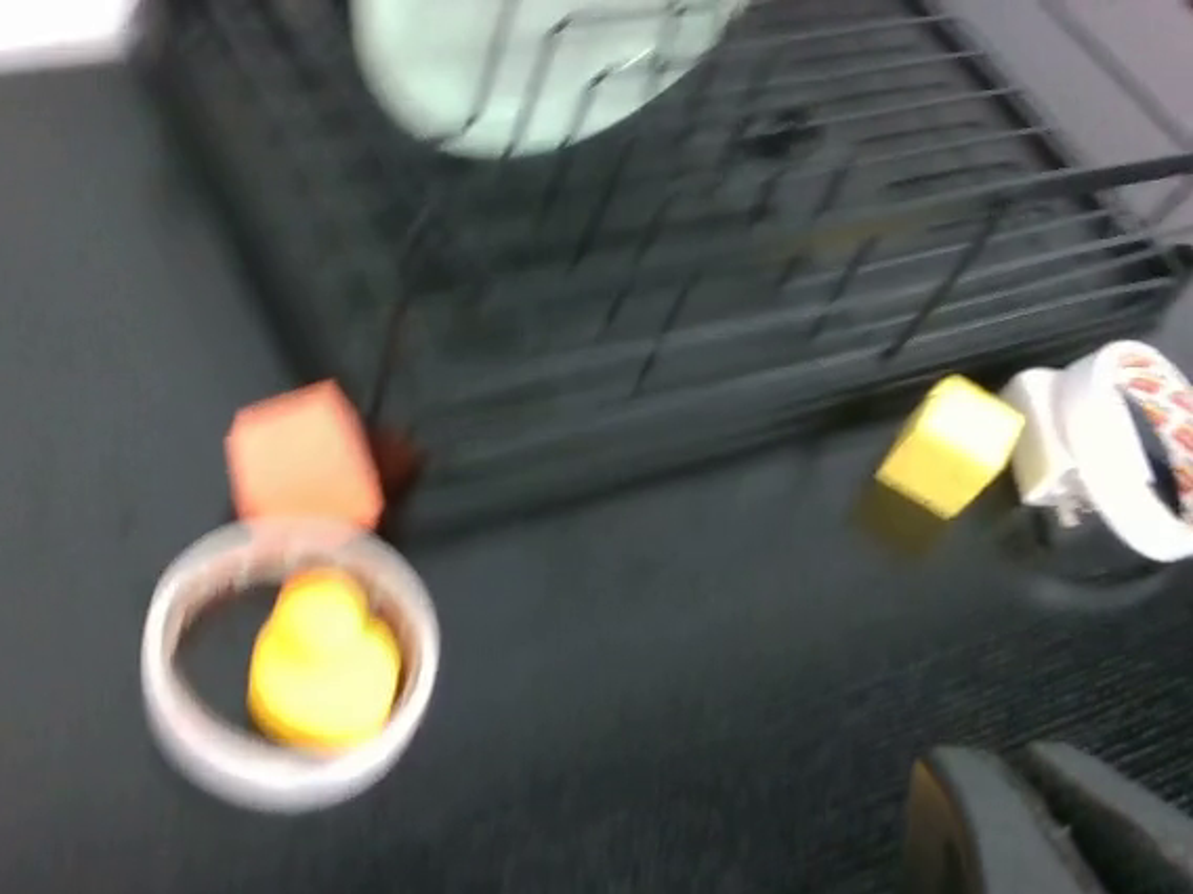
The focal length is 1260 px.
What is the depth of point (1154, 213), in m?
0.67
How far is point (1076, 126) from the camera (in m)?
0.73
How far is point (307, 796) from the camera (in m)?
0.40
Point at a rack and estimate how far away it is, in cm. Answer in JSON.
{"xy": [589, 355], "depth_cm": 51.3}
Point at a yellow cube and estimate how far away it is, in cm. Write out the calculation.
Position in the image: (956, 441)
Edges: (921, 503), (986, 394)
Apparent span = √((986 − 921)² + (503 − 394)²) = 127 px
Actual span ≈ 5.1 cm
Distance = focal length × actual span / apparent span = 1260 × 5.1 / 127 = 50.6 cm
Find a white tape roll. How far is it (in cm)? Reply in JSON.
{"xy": [1078, 456], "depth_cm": 53.2}
